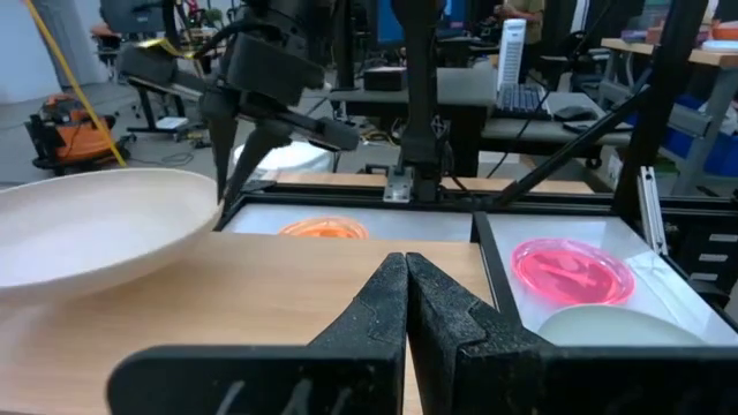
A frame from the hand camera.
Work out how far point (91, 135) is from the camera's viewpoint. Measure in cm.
roughly 315.6 cm
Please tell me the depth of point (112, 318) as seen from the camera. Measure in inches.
roughly 10.5 in
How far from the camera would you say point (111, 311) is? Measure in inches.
roughly 10.7 in
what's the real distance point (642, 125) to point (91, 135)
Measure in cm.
roughly 384.9 cm
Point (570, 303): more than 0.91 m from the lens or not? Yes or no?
no
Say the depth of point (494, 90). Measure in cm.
roughly 106.2 cm
